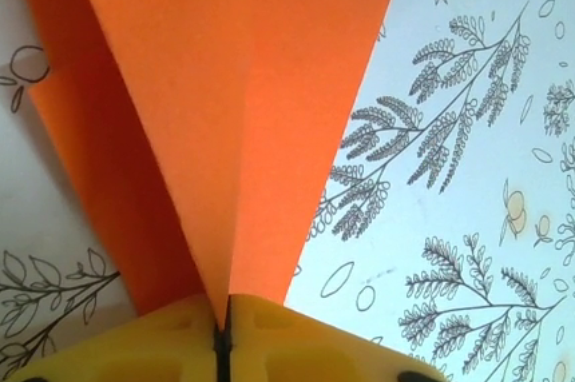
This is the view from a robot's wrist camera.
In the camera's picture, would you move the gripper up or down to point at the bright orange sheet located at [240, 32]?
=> up
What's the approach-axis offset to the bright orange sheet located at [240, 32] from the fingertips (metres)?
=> 0.010
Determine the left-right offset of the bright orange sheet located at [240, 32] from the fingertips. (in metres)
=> right by 0.002
